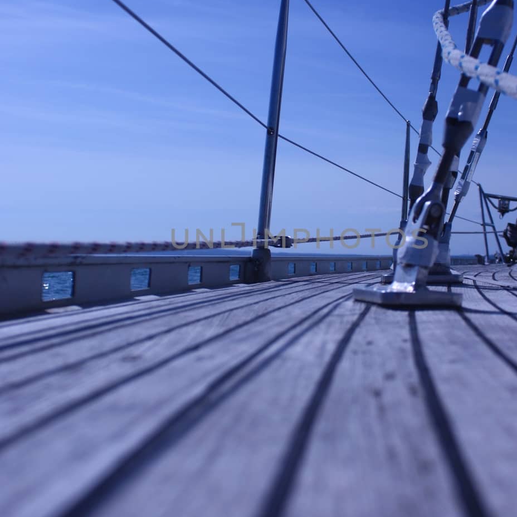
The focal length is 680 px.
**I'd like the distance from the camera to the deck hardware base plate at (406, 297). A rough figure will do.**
Roughly 0.87 m

